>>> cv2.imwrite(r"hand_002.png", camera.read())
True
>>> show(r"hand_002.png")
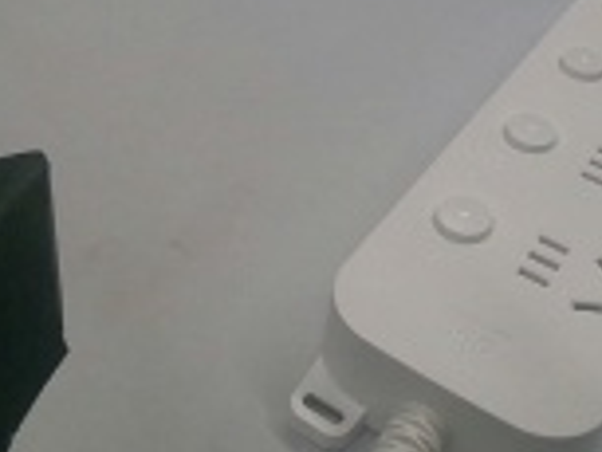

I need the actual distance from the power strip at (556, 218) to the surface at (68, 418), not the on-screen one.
Around 13.0 cm, point to point.
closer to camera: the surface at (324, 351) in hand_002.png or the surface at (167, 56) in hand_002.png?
The surface at (324, 351) in hand_002.png, by the look of it.
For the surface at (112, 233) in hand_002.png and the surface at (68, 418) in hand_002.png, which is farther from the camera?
My answer is the surface at (112, 233) in hand_002.png.
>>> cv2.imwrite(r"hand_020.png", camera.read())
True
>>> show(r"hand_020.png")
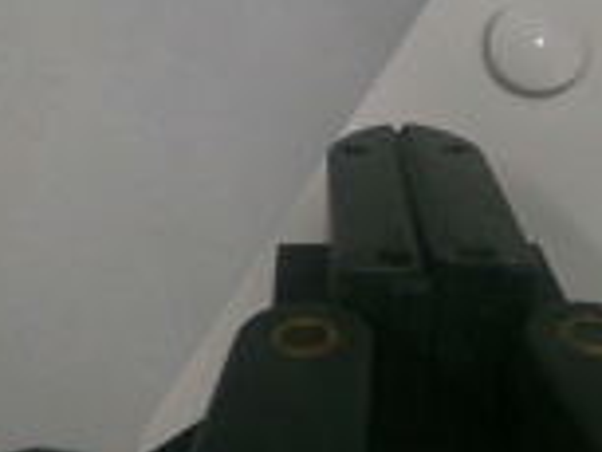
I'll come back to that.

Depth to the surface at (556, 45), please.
The depth is 12.0 cm.
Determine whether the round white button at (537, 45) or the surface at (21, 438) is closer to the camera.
Closer: the round white button at (537, 45)
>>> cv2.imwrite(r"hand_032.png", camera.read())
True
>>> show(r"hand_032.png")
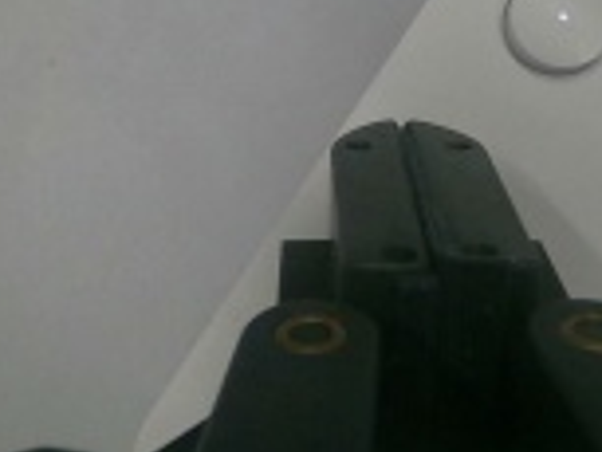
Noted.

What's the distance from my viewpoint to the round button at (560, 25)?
I'd estimate 11.3 cm.
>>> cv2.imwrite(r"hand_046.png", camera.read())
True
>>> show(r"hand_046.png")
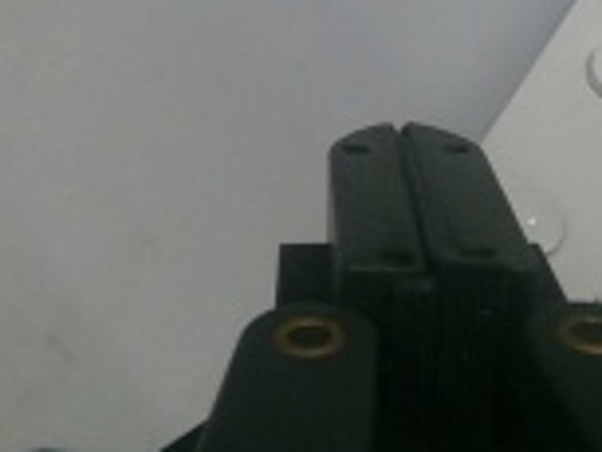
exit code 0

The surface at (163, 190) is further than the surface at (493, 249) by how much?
It's 12.6 cm deeper.
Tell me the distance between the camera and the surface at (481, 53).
Depth: 21.9 cm.
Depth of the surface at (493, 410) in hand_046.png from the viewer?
It's 7.8 cm away.
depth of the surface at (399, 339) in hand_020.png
Somewhere near 7.5 cm.
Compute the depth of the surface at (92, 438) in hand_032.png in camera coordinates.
It's 14.2 cm away.
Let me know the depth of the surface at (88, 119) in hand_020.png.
Approximately 15.5 cm.
